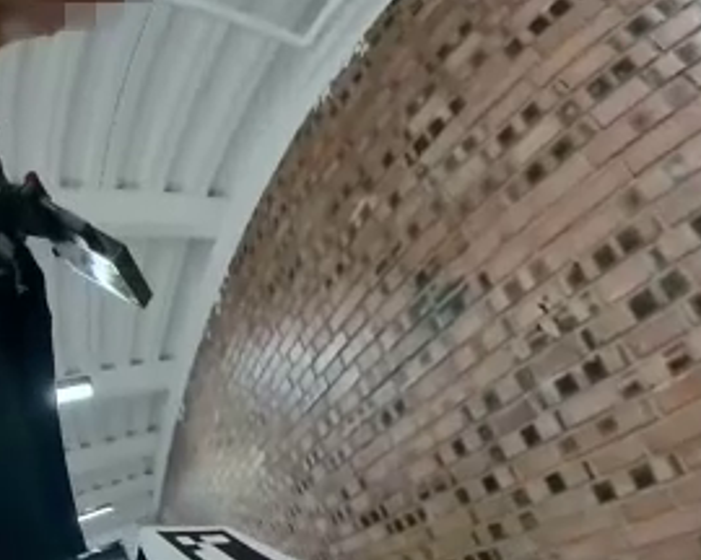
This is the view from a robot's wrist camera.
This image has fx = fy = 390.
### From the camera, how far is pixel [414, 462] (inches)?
41.5 in

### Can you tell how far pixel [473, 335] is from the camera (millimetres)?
892 mm

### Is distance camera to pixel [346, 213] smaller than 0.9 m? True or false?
False

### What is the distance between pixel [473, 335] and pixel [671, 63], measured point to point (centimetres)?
71.7 cm

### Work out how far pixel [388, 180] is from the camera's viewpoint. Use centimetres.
117.0 cm

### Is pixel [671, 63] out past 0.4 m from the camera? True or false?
True

